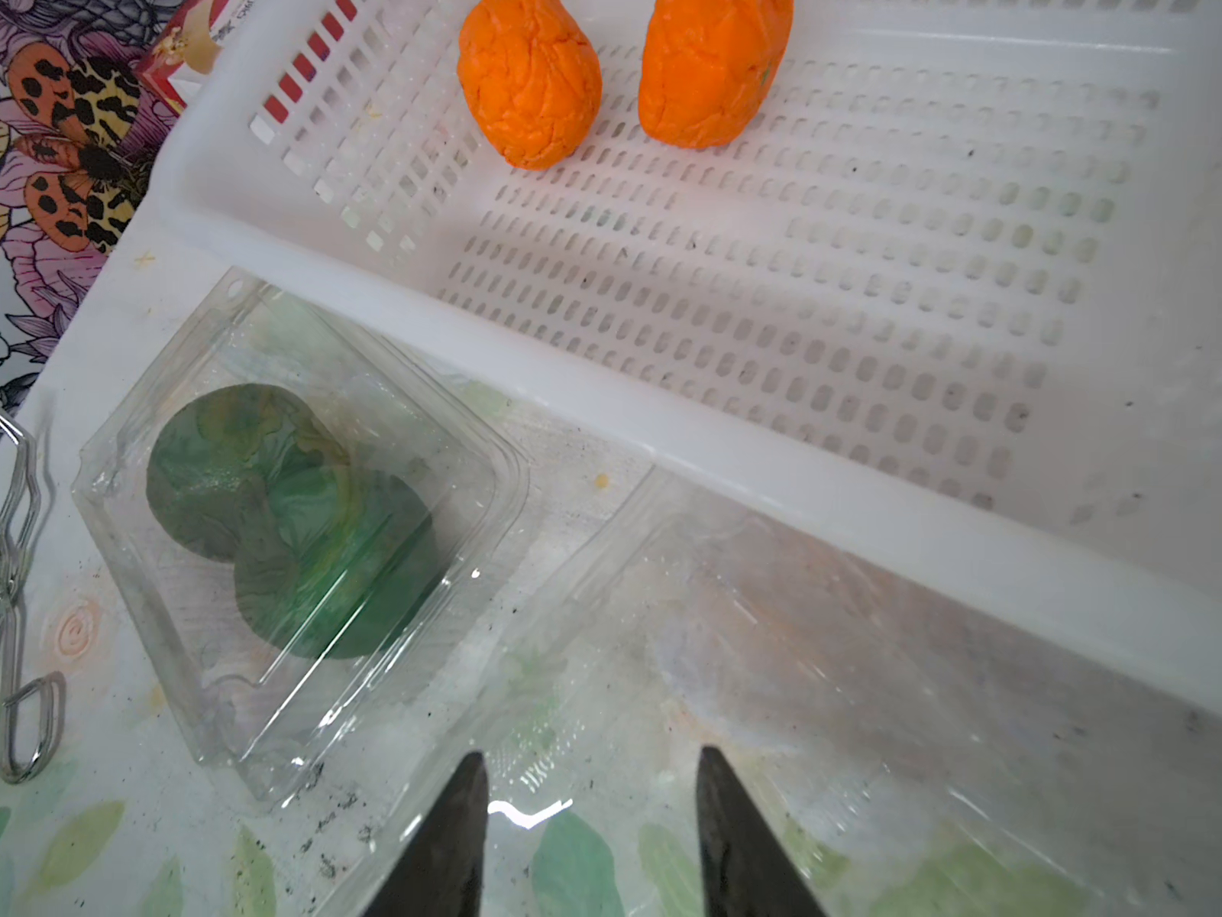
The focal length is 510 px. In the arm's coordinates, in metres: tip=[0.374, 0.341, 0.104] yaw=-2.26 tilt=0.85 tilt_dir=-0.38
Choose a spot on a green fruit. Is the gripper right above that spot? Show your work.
Green fruit: at (328, 600)
Going straight down, the gripper lands at: (676, 725)
Gap right in the image ≈ -0.106 m
Gap up in the image ≈ 0.036 m
Image right, in the arm's axes = (cos(yaw), sin(yaw)) = (cos(-2.26), sin(-2.26)) = (-0.636, -0.772)
Image up, in the arm's axes = (-sin(yaw), cos(yaw)) = (0.772, -0.636)
Move = gap right × image right + gap up × image up = -0.106 × (-0.636, -0.772) + 0.036 × (0.772, -0.636) = (0.095, 0.059) m
Target = tip + move = (0.374, 0.341) + (0.095, 0.059) = (0.469, 0.400) m
Length of the move = √(0.095² + 0.059²) = 0.112 m
Lined up (within 0.02 m)? 0.112 ≥ 0.02, so no
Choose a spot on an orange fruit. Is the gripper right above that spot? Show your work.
Orange fruit: at (526, 55)
Going straight down, the gripper lands at: (676, 725)
Gap right in the image ≈ -0.045 m
Gap up in the image ≈ 0.254 m
Image right, in the arm's axes = (cos(yaw), sin(yaw)) = (cos(-2.26), sin(-2.26)) = (-0.636, -0.772)
Image up, in the arm's axes = (-sin(yaw), cos(yaw)) = (0.772, -0.636)
Move = gap right × image right + gap up × image up = -0.045 × (-0.636, -0.772) + 0.254 × (0.772, -0.636) = (0.225, -0.127) m
Target = tip + move = (0.374, 0.341) + (0.225, -0.127) = (0.599, 0.214) m
Length of the move = √(0.225² + (-0.127)²) = 0.258 m
Lined up (within 0.02 m)? 0.258 ≥ 0.02, so no
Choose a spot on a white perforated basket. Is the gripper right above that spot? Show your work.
White perforated basket: at (959, 316)
Going straight down, the gripper lands at: (676, 725)
Gap right in the image ≈ 0.110 m
Gap up in the image ≈ 0.132 m
Image right, in the arm's axes = (cos(yaw), sin(yaw)) = (cos(-2.26), sin(-2.26)) = (-0.636, -0.772)
Image up, in the arm's axes = (-sin(yaw), cos(yaw)) = (0.772, -0.636)
Move = gap right × image right + gap up × image up = 0.110 × (-0.636, -0.772) + 0.132 × (0.772, -0.636) = (0.032, -0.169) m
Target = tip + move = (0.374, 0.341) + (0.032, -0.169) = (0.406, 0.172) m
Length of the move = √(0.032² + (-0.169)²) = 0.172 m
Lined up (within 0.02 m)? 0.172 ≥ 0.02, so no
